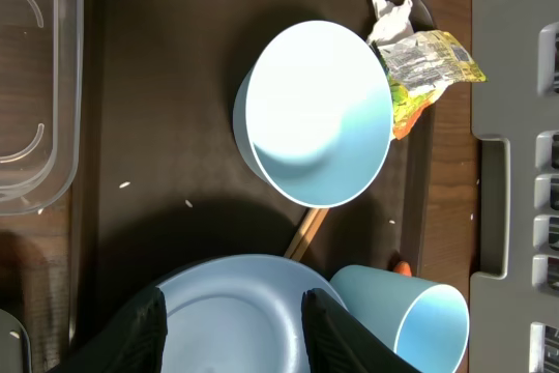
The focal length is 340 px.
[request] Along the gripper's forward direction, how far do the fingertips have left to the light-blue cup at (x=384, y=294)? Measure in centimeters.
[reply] Around 11.1cm.
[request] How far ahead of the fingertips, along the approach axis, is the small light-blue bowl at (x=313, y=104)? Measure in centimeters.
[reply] Around 19.2cm.
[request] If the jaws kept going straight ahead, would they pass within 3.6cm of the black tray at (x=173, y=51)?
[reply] No.
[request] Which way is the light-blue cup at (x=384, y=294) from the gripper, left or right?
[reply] Right.
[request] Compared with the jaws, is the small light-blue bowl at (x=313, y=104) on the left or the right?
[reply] Right.
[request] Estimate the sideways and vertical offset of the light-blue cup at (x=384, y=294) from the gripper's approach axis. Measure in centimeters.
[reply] 10.7cm to the right, 10.2cm down.
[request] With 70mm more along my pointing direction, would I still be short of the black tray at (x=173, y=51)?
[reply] Yes.
